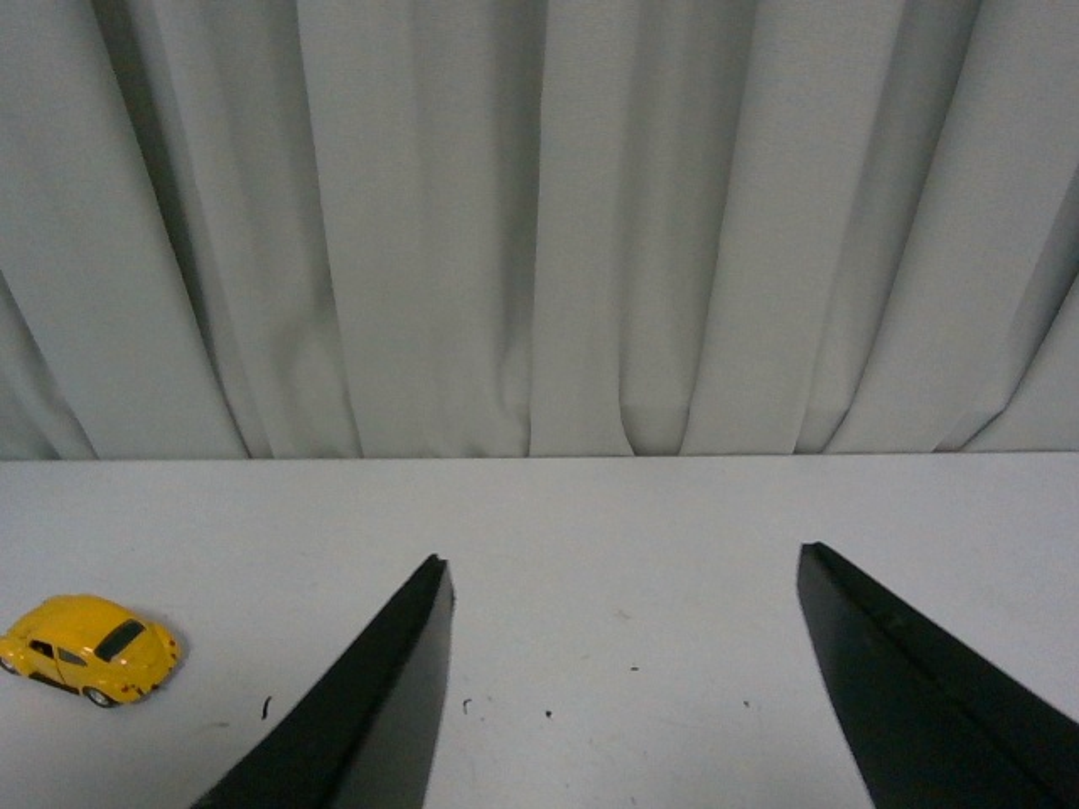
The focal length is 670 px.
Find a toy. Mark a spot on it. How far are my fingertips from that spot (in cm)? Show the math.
Where the fingertips would meet: pixel (592, 563), depth ≈ 10.0 cm
Toy: pixel (88, 646), depth ≈ 35.6 cm
Forward = object depth − fingertip depth = 35.6 − 10.0 = 25.6 cm
Right of the fingertips ≈ -24.9 cm
Down from the fingertips ≈ 10.3 cm
Total distance = √(forward² + right² + down²) = √(25.6² + (-24.9)² + 10.3²) = 37.2 cm
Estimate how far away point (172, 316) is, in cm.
48.6
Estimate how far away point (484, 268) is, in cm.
45.6
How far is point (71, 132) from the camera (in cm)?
40.9
